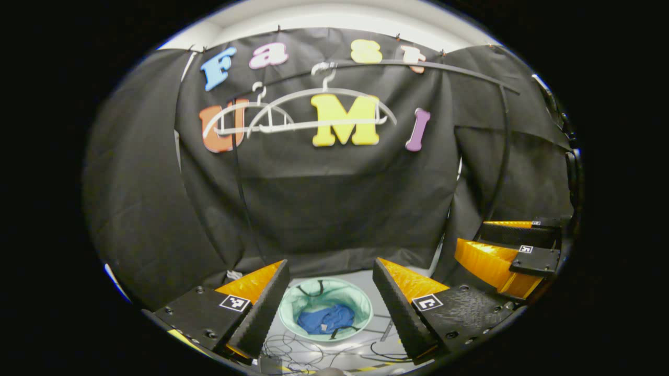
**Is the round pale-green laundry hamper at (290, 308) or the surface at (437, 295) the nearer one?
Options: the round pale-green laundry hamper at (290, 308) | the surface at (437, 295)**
the surface at (437, 295)

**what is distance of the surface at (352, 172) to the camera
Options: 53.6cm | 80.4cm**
80.4cm

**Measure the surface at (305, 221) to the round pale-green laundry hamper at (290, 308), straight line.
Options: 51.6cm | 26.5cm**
51.6cm

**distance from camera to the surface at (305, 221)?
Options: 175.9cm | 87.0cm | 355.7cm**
87.0cm

